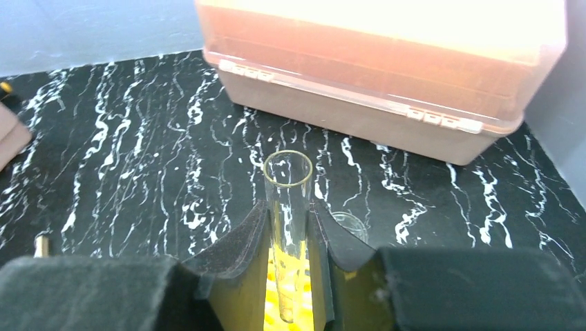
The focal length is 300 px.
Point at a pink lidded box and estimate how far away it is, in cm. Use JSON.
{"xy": [387, 62], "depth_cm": 33.3}
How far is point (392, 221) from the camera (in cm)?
40.6
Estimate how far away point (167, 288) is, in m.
0.038
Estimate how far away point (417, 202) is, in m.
0.418
